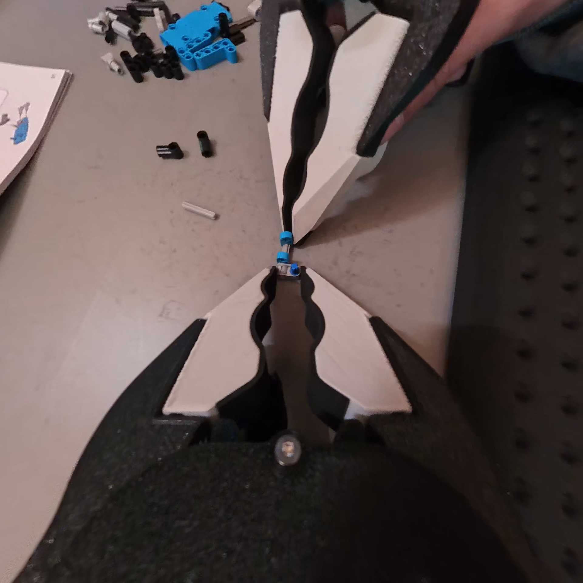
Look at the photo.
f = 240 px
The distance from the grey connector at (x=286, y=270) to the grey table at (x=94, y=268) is 12.1 centimeters.
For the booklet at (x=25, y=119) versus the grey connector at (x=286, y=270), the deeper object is the booklet.
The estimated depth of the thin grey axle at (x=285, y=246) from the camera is 15.3 centimeters.
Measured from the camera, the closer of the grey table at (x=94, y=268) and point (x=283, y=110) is point (x=283, y=110).
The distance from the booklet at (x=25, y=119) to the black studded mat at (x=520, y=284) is 34.1 centimeters.
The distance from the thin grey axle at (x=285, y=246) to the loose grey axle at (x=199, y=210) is 6.2 centimeters.
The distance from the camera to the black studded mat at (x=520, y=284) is 13.6 centimeters.
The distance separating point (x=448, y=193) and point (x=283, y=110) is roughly 12.6 centimeters.
